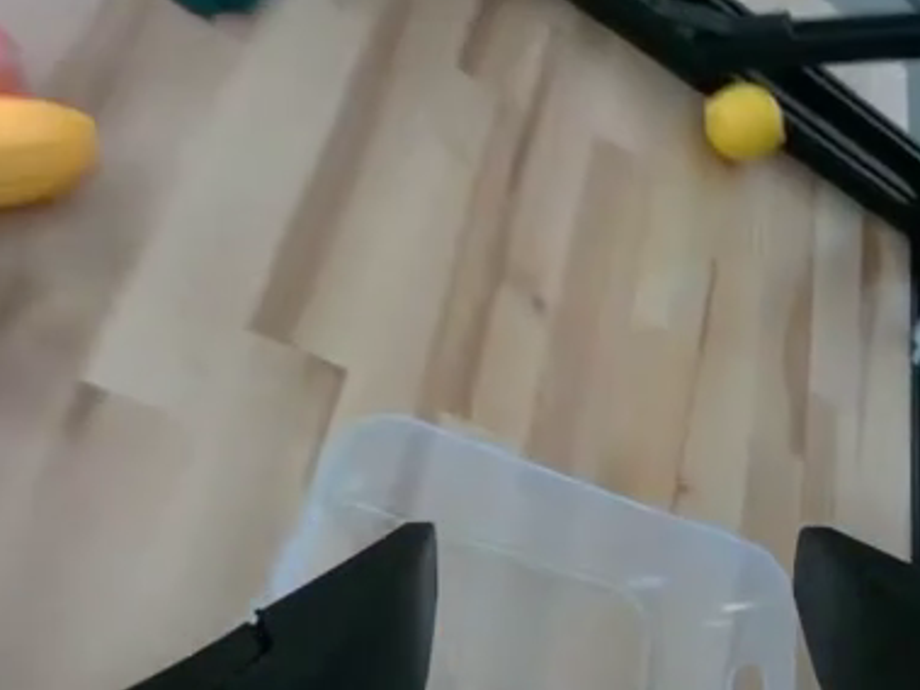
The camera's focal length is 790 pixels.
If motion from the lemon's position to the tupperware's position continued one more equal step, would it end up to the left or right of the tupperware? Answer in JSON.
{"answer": "left"}
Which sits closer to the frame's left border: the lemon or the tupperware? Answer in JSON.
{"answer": "the tupperware"}
